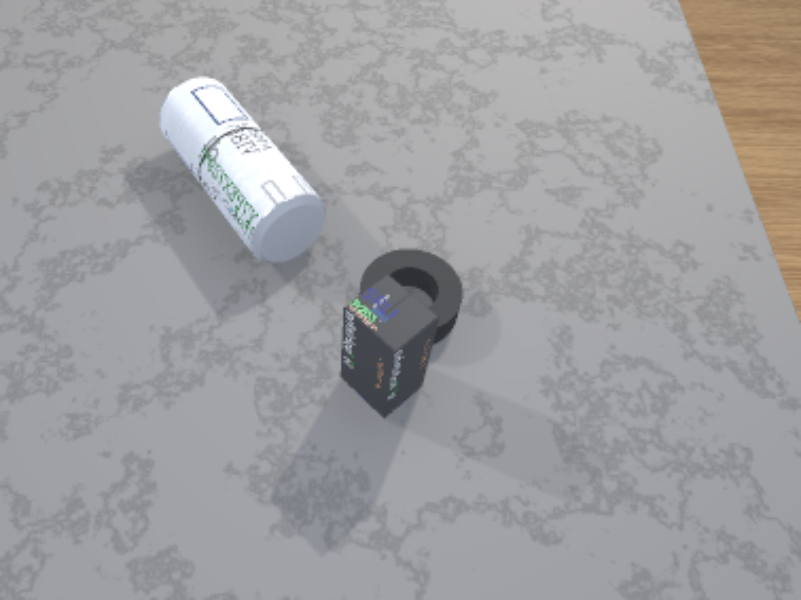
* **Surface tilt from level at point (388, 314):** 0 degrees
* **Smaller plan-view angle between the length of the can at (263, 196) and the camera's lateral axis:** 54 degrees
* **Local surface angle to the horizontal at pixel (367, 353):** 90 degrees
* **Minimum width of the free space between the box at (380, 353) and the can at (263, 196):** 8.1cm
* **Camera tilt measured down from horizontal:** 54 degrees
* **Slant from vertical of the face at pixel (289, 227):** 0 degrees
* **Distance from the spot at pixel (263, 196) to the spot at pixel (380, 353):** 12.8cm
